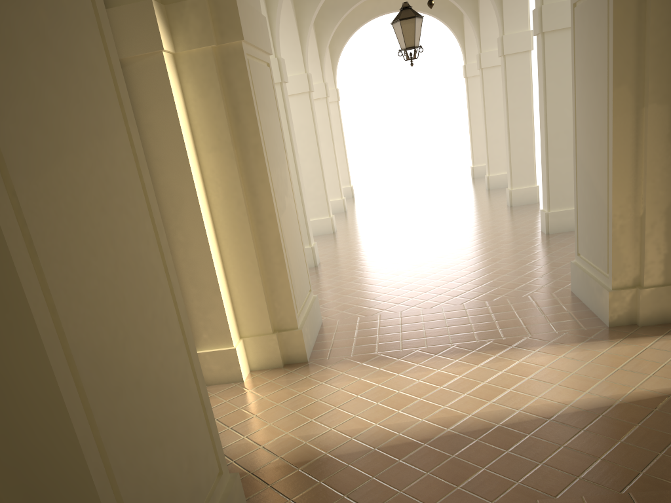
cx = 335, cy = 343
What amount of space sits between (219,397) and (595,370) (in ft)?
13.0

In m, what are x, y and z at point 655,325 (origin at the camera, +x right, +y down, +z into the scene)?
(3.54, -0.19, 6.34)

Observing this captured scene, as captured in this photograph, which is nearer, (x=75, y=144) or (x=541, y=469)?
(x=75, y=144)

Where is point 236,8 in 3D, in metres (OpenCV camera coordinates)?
(-0.98, -3.34, 5.73)

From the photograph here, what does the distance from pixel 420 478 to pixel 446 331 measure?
3.17 m

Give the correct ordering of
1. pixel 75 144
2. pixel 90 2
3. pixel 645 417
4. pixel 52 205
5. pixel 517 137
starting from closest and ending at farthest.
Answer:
pixel 52 205 < pixel 75 144 < pixel 90 2 < pixel 645 417 < pixel 517 137

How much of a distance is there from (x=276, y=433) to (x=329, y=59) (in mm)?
18978

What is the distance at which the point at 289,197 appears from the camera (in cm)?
738

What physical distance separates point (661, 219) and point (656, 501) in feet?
11.5

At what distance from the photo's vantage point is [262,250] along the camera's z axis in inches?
261

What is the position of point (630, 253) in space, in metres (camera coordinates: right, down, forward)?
(3.21, -0.97, 6.25)

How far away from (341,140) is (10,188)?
2106 centimetres

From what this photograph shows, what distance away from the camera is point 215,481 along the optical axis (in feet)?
12.6

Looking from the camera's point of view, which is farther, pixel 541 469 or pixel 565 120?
pixel 565 120

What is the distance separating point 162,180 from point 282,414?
9.08 feet

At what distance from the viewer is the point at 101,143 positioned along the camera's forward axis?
2.85 m

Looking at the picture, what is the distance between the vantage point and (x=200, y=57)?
5.86 m

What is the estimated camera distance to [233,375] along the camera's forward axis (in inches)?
266

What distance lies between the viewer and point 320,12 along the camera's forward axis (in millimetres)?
17076

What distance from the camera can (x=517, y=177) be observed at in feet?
47.8

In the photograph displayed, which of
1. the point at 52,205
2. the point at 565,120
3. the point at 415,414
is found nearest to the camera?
the point at 52,205

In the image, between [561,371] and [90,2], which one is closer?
[90,2]

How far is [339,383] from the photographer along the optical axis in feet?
20.6
